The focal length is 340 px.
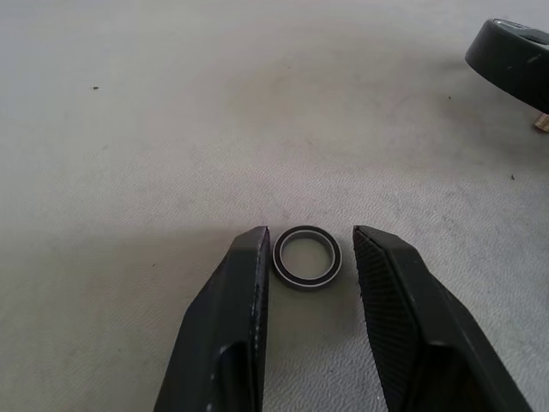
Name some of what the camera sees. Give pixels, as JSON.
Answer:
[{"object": "small ring", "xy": [308, 256]}]

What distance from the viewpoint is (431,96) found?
14.8cm

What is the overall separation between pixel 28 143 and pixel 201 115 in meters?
0.068

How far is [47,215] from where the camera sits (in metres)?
0.110

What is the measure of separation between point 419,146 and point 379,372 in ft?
0.279

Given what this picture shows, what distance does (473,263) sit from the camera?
9.9 centimetres

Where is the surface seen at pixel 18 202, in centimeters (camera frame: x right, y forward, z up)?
(-8.9, 11.3, 0.2)

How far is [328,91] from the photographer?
15.0cm

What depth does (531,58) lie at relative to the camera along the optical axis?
101mm

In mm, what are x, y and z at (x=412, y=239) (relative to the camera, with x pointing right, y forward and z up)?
(41, 103, -10)

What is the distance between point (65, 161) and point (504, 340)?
15.2cm

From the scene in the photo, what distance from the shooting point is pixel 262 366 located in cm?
7.9

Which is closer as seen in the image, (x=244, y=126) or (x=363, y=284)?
(x=363, y=284)

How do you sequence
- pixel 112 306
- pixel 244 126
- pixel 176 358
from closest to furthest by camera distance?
pixel 176 358, pixel 112 306, pixel 244 126

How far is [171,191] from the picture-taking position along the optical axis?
0.114m

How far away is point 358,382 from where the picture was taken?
0.257ft

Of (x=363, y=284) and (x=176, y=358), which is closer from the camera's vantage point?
(x=176, y=358)

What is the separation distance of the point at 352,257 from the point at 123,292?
0.066 meters
